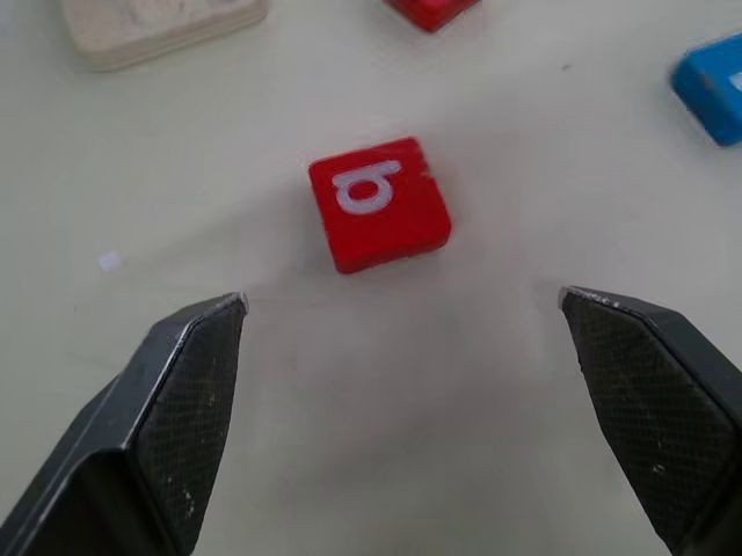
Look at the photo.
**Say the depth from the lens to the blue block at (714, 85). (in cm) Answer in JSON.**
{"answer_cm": 12.9}

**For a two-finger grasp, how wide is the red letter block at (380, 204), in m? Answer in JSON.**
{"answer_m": 0.030}

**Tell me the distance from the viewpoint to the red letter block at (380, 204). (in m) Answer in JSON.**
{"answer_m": 0.116}

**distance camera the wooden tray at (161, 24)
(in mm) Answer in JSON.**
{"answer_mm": 145}

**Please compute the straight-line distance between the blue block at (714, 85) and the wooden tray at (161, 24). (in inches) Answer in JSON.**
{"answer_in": 6.6}

